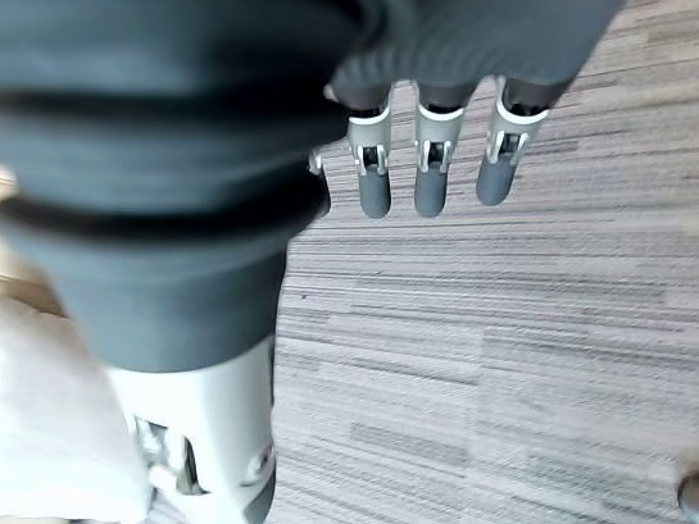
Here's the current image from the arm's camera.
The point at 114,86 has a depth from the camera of 0.04 m.
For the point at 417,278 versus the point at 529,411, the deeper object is the point at 417,278.
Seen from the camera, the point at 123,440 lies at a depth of 0.79 m.
